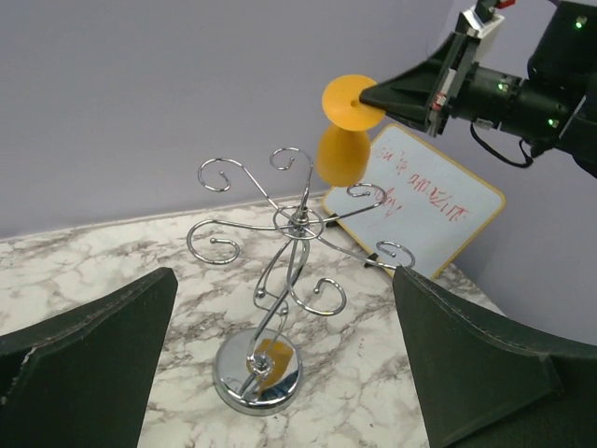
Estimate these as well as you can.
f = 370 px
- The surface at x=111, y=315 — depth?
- 9.8 centimetres
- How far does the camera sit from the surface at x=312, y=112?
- 86.2 centimetres
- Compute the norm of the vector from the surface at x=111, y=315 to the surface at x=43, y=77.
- 63.4 centimetres
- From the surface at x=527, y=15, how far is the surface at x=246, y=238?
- 73.7 centimetres
